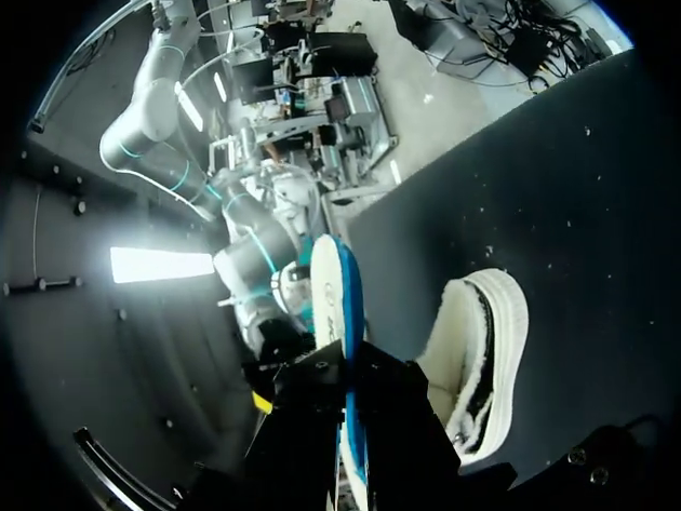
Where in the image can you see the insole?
[339, 308]

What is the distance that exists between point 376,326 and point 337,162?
2.913 meters

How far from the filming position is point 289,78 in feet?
5.163

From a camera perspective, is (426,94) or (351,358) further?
(426,94)

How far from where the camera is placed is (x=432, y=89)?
1.008m

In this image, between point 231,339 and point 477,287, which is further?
point 231,339

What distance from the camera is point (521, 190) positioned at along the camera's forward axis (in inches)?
5.05

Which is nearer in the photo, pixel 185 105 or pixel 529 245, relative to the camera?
pixel 529 245

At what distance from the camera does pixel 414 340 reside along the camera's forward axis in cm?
39.3

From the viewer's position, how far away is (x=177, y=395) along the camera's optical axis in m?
2.097

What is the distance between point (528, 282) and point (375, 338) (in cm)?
59.5

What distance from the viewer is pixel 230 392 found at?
3629mm

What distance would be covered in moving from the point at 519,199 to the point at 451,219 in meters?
0.098

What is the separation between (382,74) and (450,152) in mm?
1905

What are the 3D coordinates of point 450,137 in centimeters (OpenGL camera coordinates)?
(60.4, 66.4, -104.7)

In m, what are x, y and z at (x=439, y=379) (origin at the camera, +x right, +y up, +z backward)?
(0.104, -0.132, -0.200)

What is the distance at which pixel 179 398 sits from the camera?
6.929 ft

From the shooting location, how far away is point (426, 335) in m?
0.344

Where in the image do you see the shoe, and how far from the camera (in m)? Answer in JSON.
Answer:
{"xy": [481, 370], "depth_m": 0.135}
